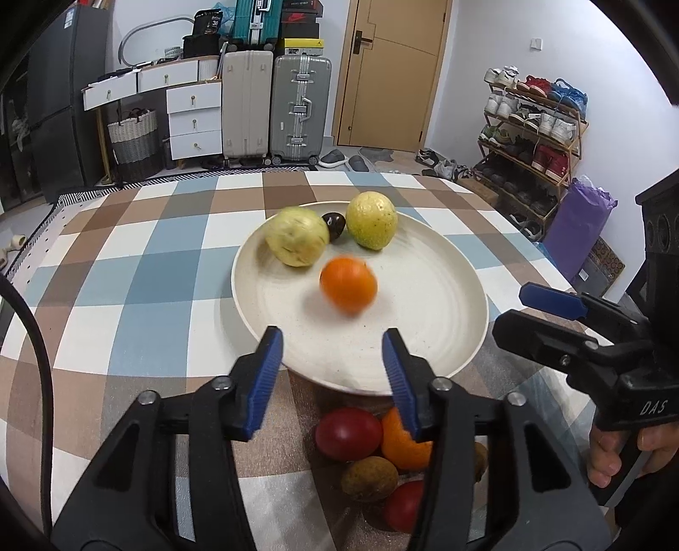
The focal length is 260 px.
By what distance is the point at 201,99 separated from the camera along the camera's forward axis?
149.1 centimetres

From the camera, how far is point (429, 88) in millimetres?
2301

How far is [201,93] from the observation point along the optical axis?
1456 mm

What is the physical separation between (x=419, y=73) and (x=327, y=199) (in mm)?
2839

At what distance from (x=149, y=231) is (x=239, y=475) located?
29.6 centimetres

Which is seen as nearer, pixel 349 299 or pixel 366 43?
pixel 349 299

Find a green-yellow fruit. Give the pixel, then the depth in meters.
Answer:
(297, 236), 0.217 meters

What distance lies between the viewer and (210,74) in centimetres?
141.8

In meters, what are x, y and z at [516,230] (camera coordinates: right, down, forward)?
(0.354, -0.069, 0.408)

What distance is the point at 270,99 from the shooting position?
169.1 cm

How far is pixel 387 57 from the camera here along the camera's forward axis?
6.501ft

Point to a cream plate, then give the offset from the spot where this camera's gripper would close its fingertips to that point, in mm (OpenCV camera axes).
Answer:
[425, 339], offset (78, 27, 72)

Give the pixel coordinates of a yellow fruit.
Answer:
(372, 219)

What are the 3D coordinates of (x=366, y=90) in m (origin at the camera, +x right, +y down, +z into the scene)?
(0.356, -1.800, 2.220)

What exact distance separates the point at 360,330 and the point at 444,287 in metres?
0.107

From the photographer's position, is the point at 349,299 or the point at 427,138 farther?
the point at 427,138

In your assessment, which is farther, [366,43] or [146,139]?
[366,43]

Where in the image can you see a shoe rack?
(531, 140)

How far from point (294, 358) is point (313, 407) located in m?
0.038

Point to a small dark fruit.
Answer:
(334, 225)

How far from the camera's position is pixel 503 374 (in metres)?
0.183

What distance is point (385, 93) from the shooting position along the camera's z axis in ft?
7.462
